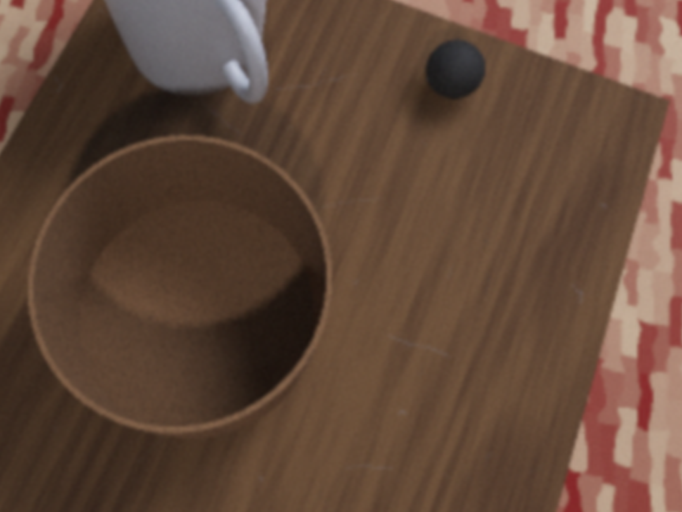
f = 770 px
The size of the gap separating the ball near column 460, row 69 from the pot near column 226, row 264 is 12.1 cm.
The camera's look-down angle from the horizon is 74°.
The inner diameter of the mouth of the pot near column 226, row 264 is 12.9 cm.
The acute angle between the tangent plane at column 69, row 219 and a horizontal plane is 89°.
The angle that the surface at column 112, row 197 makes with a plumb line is 1°.
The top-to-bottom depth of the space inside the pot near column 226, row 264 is 8.2 cm.
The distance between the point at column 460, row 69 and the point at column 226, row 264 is 17.2 cm.
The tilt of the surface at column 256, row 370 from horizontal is 0°.
